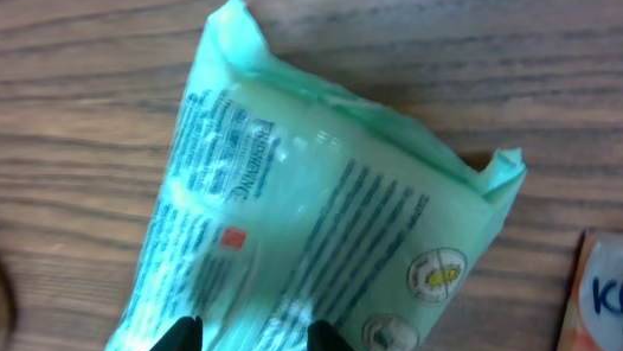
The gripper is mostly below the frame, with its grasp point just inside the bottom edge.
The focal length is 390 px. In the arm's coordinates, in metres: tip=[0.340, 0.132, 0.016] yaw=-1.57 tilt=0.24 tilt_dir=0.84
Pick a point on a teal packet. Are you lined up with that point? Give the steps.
Teal packet: pixel (327, 221)
Going straight down, the gripper lands at: (260, 324)
Offset right in the image ≈ 0.016 m
Offset up in the image ≈ 0.029 m
Image right, in the arm's axes = (cos(yaw), sin(yaw)) = (cos(-1.57), sin(-1.57)) = (0.001, -1.000)
Image up, in the arm's axes = (-sin(yaw), cos(yaw)) = (1.000, 0.001)
Move = offset right · image right + offset up · image up = 0.016 · (0.001, -1.000) + 0.029 · (1.000, 0.001) = (0.029, -0.016) m
Goal = tip + move = (0.340, 0.132) + (0.029, -0.016) = (0.369, 0.116) m
Length of the move = √(0.029² + (-0.016)²) = 0.033 m
Lined up (within 0.02 m)? 0.033 ≥ 0.02, so no
